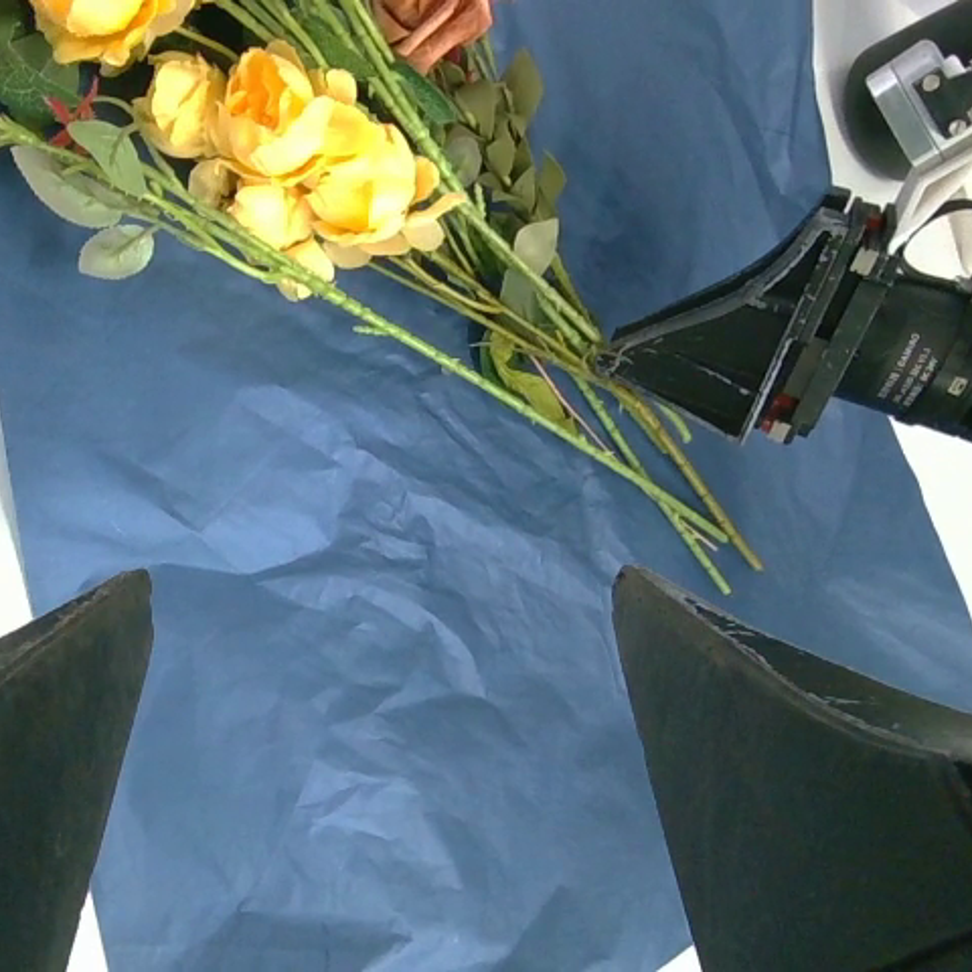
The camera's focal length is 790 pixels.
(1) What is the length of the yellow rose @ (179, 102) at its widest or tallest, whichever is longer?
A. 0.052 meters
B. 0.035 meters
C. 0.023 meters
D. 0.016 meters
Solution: B
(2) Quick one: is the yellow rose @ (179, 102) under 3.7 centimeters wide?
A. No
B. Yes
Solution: B
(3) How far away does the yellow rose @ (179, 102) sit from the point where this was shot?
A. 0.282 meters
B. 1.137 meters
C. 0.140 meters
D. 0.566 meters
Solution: A
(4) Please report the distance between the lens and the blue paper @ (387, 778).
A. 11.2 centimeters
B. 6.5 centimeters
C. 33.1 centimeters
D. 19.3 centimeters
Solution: C
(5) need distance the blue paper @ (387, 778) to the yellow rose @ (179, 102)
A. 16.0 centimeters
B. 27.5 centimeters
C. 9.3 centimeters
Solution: B
